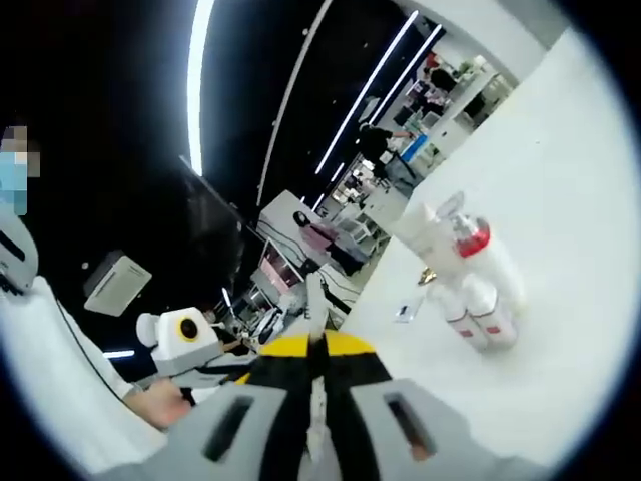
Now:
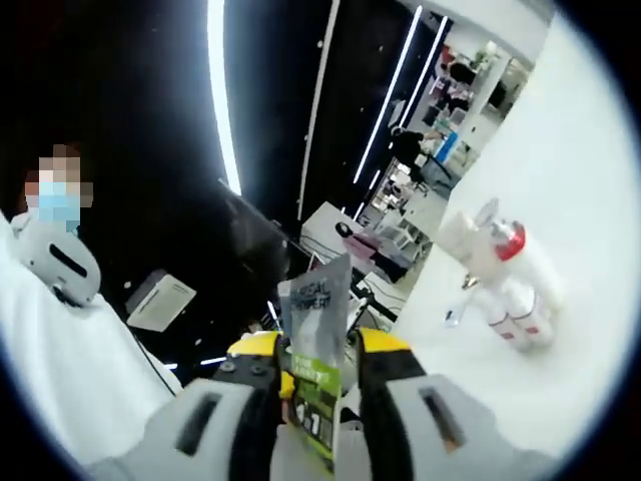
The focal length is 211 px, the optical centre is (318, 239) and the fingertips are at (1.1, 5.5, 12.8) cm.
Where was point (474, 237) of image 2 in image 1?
[435, 230]
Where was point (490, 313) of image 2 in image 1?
[448, 309]
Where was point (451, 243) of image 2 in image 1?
[410, 234]
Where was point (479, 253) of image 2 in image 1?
[439, 247]
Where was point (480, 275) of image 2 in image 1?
[439, 270]
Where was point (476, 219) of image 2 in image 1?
[438, 211]
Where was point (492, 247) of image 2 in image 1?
[453, 242]
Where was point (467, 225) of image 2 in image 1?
[428, 217]
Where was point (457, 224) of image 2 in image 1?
[418, 216]
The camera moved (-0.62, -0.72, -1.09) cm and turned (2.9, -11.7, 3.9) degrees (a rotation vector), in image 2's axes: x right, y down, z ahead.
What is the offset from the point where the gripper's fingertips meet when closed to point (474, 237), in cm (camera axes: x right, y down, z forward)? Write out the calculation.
Same point in image 1: (435, 230)
Lens distortion: too large to triangulate
Estimated depth ≈ 17.1 cm
Right of the camera ≈ 15.8 cm
Down from the camera ≈ -0.1 cm
Offset = (right, down, depth) - fingertips = (15.8, -0.1, 17.1) - (1.1, 5.5, 12.8) = (14.7, -5.6, 4.3) cm
Is that point where the fingertips would close? no
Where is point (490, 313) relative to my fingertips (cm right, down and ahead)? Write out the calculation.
Same point in image 1: (448, 309)
Lens distortion: too large to triangulate
Estimated depth ≈ 14.6 cm
Right of the camera ≈ 16.9 cm
Down from the camera ≈ 7.3 cm
Offset = (right, down, depth) - fingertips = (16.9, 7.3, 14.6) - (1.1, 5.5, 12.8) = (15.8, 1.8, 1.8) cm
Is that point where the fingertips would close? no
